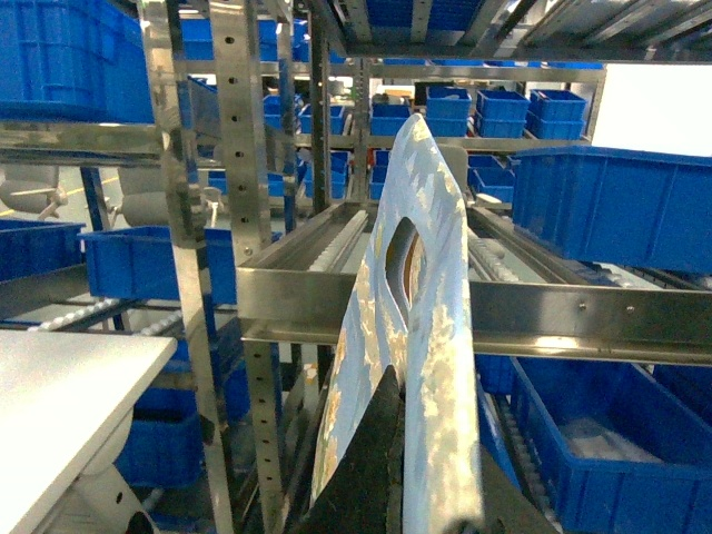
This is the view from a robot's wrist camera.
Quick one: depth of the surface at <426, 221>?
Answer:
about 9.0 cm
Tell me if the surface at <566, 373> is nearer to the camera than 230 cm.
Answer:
yep
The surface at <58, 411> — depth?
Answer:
about 58.3 cm
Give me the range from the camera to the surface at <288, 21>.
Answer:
about 105.1 cm
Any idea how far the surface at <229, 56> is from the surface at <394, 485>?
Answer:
about 64.0 cm
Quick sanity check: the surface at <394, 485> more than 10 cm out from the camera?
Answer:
nope
